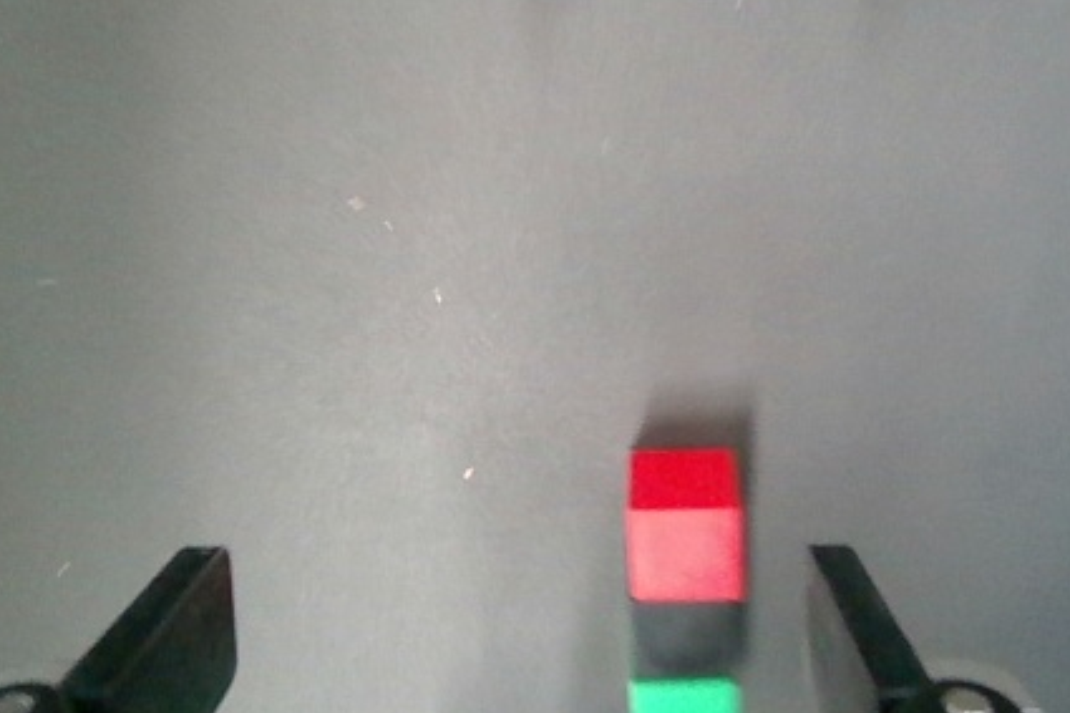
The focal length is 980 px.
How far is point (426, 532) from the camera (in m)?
0.332
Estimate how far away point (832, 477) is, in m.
0.325
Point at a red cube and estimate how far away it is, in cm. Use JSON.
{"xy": [683, 525], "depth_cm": 29.2}
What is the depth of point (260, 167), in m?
0.294
